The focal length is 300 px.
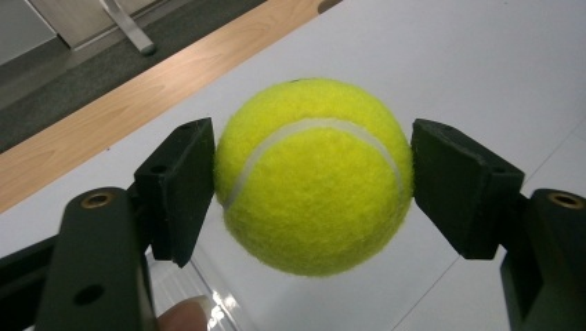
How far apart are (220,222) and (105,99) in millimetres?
249

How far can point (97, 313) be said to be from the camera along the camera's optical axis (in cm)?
4.4

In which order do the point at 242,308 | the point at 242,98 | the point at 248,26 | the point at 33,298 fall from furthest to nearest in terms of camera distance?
1. the point at 248,26
2. the point at 242,98
3. the point at 242,308
4. the point at 33,298

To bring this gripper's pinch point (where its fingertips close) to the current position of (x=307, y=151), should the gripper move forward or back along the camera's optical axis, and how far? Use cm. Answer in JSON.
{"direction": "back", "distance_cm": 3.7}

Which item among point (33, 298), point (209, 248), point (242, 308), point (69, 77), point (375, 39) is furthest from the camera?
point (69, 77)

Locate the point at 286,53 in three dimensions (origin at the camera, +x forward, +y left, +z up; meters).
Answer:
(0.362, 0.008, 0.136)

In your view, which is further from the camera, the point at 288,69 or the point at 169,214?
the point at 288,69

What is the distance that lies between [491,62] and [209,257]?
36.2 centimetres

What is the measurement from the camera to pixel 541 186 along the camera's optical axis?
0.880ft

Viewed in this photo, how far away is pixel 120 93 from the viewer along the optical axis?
1.253ft

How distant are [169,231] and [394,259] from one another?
208 millimetres

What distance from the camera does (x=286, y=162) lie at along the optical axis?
0.233 ft

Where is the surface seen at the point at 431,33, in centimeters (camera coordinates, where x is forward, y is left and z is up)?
(36.3, -16.9, 16.1)

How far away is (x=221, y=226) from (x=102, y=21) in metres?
1.77

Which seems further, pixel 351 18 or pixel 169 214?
pixel 351 18

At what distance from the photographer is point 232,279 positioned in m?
0.24

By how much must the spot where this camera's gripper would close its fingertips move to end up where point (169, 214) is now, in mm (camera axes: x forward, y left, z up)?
(-36, 34, -16)

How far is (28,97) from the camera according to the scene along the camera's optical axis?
4.309ft

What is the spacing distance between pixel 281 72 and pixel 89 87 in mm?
1348

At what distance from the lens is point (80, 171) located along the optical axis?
0.30m

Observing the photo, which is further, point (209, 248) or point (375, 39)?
point (375, 39)

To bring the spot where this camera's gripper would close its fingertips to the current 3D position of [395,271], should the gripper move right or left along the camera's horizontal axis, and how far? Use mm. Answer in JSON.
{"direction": "right", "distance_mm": 76}

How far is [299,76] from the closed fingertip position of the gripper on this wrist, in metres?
0.25

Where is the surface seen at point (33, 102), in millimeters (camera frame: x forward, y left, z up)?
(1297, 1130, 276)

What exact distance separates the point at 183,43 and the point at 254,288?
1476mm

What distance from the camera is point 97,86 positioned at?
4.351 ft

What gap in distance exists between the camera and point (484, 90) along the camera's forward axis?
1.041 ft
